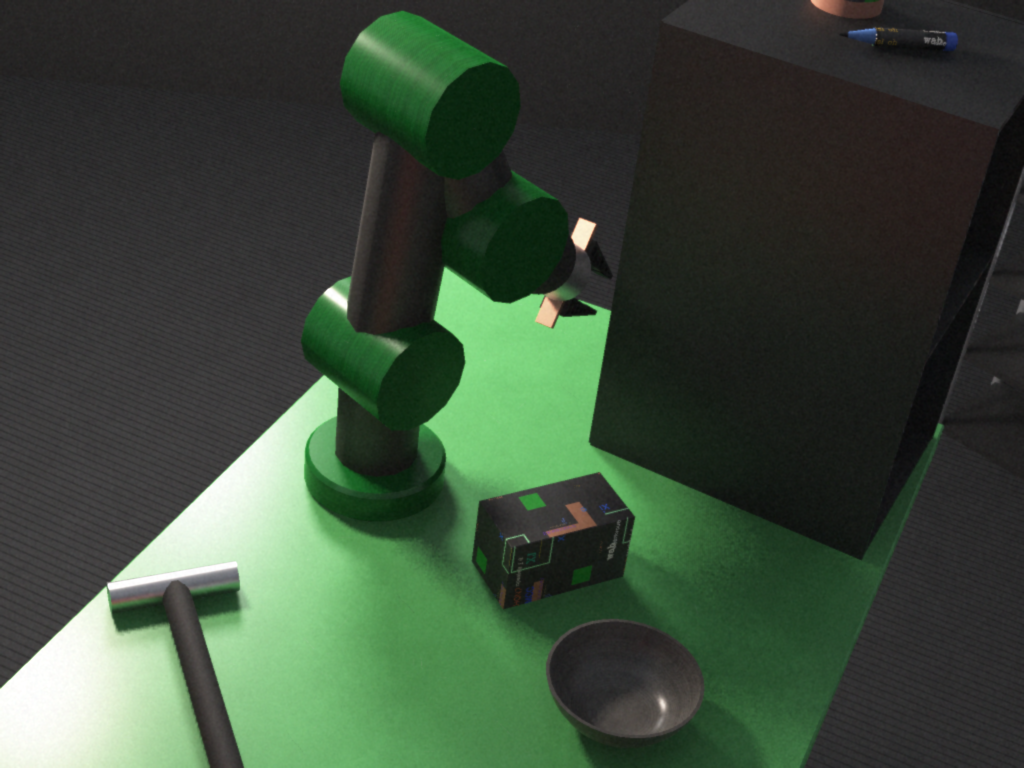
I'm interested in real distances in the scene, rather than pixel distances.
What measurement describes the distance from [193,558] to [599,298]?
2145mm

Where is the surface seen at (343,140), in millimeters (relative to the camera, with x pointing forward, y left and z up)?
(3948, 419, 605)

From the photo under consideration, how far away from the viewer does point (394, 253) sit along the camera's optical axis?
1359 mm

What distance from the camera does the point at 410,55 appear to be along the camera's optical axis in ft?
4.208

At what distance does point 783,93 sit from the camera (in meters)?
1.326

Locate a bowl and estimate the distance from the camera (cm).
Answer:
[624,682], 135.4 cm

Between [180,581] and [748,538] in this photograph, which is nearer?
[180,581]

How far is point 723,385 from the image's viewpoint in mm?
1502

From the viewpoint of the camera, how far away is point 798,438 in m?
1.488

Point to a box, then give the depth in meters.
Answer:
(552, 539), 1.389 meters

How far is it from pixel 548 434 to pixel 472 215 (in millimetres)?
350

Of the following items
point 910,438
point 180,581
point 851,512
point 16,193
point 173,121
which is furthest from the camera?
point 173,121

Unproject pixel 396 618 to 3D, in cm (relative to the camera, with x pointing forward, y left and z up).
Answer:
(139.3, 10.1, -20.6)

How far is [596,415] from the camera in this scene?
159.7 centimetres

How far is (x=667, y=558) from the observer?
1.494 metres

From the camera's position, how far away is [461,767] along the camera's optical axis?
1267 mm

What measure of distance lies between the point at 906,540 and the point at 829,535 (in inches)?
58.25

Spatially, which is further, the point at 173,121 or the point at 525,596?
the point at 173,121

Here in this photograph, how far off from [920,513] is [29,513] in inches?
64.03
